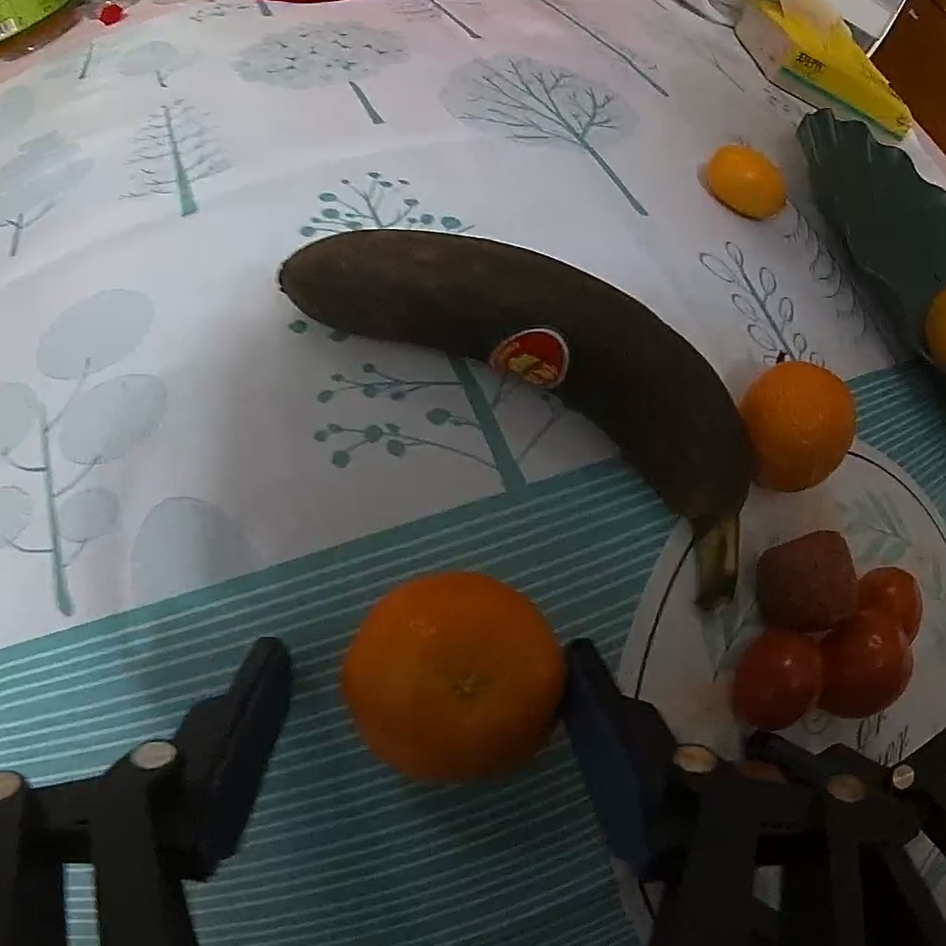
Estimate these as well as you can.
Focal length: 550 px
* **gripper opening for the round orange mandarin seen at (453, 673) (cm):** 4.4
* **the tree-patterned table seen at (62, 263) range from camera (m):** 0.157
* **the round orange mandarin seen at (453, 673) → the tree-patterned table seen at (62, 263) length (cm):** 19.3
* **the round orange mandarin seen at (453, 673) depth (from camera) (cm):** 9.6
